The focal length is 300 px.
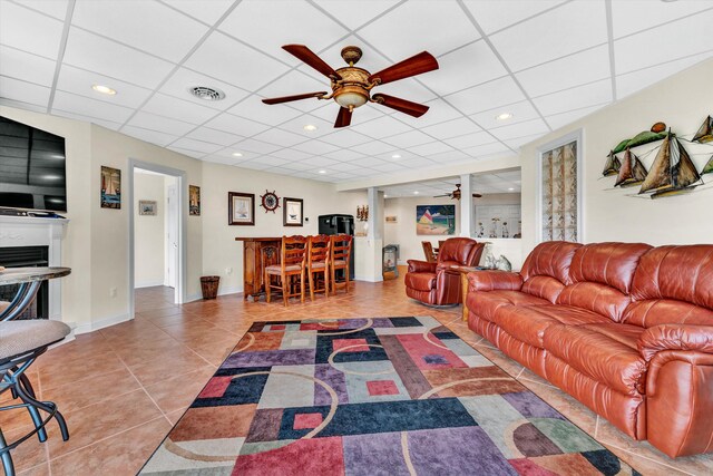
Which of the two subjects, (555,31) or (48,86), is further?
(48,86)

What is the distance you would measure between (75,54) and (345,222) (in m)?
5.26

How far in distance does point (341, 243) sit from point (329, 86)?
3799 millimetres

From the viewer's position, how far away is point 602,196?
10.3 ft

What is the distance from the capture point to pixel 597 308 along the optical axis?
7.73ft

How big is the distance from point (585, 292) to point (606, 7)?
78.6 inches

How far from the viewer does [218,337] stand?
3.20m

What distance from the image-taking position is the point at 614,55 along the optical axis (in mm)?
2164

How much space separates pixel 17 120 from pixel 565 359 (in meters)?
5.16

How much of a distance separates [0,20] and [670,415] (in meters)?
4.15

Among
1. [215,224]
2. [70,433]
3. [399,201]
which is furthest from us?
[399,201]

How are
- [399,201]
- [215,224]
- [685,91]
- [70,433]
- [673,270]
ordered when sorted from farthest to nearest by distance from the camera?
[399,201] > [215,224] > [685,91] > [673,270] > [70,433]

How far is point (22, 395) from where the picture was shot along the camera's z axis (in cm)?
144

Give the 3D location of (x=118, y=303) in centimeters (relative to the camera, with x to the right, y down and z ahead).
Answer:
(-301, 83, 382)

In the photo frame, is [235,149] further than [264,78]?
Yes

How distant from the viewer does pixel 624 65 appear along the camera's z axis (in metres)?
2.29

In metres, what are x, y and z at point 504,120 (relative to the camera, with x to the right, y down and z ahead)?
(1.69, -1.34, 3.45)

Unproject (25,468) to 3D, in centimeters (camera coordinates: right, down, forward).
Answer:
(-153, 107, 139)

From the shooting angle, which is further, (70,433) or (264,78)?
(264,78)

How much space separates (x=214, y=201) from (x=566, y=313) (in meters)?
5.40

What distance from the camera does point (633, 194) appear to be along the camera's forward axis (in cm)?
279

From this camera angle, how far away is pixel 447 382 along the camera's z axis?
2170mm

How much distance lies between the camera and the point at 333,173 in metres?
6.32
